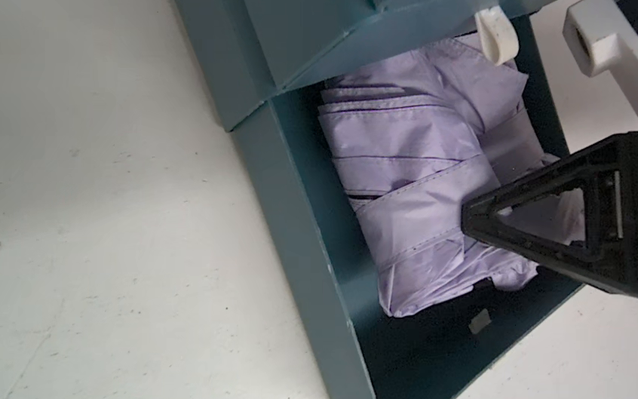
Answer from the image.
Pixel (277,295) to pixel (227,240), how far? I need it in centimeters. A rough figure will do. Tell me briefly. Measured point to point, pixel (277,295) and pixel (227,240) are 4 centimeters apart.
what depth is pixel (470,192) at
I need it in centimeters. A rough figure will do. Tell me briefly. The camera is separated from pixel (470,192) by 25 centimeters.
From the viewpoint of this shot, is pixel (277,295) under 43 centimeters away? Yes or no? yes
